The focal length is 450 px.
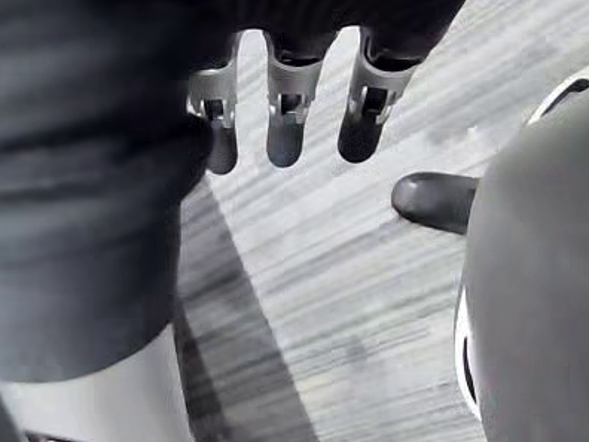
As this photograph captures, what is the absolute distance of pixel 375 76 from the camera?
14.3cm

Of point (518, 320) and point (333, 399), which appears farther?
point (333, 399)

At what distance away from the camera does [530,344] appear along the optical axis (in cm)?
11.1

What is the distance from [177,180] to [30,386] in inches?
1.46

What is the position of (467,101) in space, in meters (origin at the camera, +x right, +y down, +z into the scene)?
(0.212, -0.147, 0.566)

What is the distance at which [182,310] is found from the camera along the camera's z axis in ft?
2.523

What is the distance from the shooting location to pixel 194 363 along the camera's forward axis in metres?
0.760

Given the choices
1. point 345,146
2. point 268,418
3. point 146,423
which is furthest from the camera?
point 268,418

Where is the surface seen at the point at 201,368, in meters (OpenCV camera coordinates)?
(-0.157, 0.247, 0.754)

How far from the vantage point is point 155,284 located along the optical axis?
0.065 metres

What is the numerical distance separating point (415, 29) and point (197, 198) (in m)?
0.675

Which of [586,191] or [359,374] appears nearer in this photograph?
[586,191]

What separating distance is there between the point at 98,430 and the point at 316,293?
60.2 cm

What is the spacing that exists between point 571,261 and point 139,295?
0.096 metres

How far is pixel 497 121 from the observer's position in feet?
1.818

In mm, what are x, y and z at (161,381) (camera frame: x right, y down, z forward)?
(-22, 26, 73)

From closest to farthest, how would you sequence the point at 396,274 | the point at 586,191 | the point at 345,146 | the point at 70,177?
the point at 70,177 < the point at 586,191 < the point at 345,146 < the point at 396,274

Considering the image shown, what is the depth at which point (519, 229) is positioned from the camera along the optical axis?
4.88 inches

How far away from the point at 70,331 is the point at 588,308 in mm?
101

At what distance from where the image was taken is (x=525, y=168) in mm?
133

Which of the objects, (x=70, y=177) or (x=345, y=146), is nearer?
(x=70, y=177)

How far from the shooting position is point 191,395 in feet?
2.515

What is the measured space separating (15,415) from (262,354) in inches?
25.97
